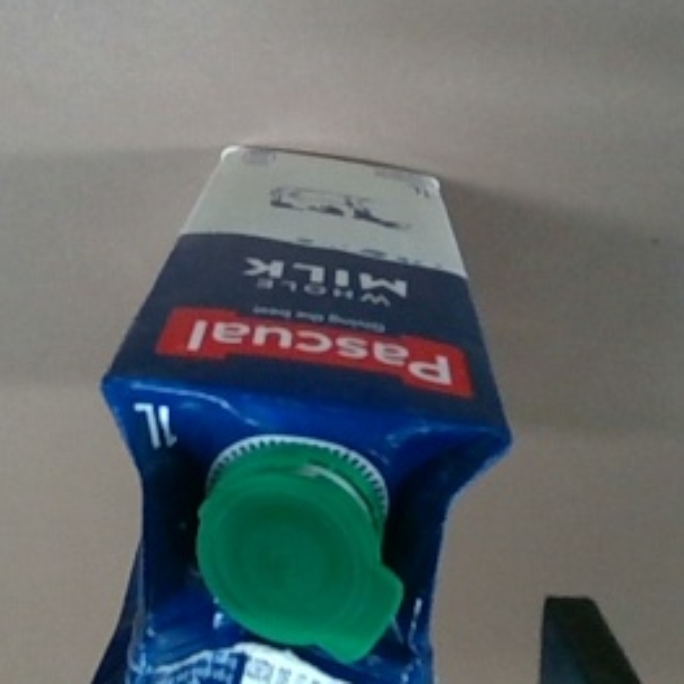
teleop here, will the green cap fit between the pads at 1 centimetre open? No
